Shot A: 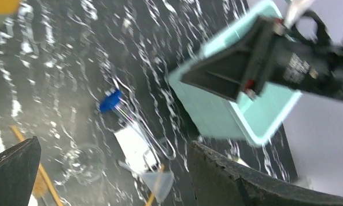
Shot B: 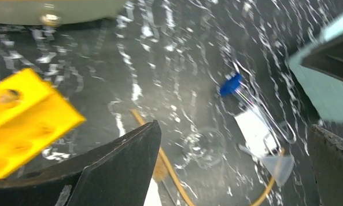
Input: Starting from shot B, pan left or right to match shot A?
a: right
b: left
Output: a
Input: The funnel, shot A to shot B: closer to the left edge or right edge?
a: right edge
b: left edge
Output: a
